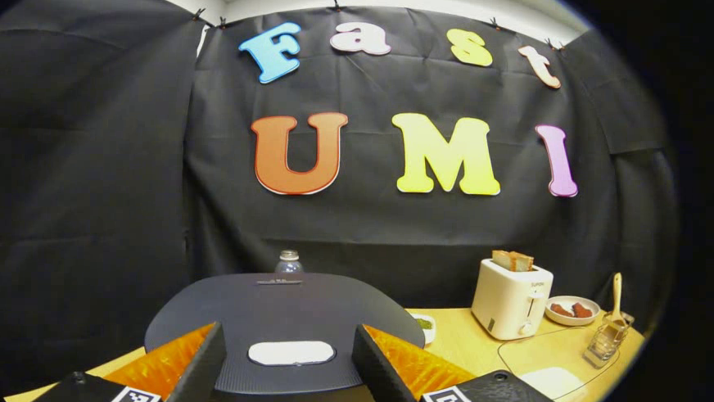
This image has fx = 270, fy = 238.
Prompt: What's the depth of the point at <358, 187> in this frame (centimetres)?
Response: 79.8

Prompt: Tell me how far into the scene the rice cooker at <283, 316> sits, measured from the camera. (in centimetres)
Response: 17.2

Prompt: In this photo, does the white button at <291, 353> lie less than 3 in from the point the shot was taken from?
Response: no

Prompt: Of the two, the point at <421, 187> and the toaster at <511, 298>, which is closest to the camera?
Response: toaster at <511, 298>

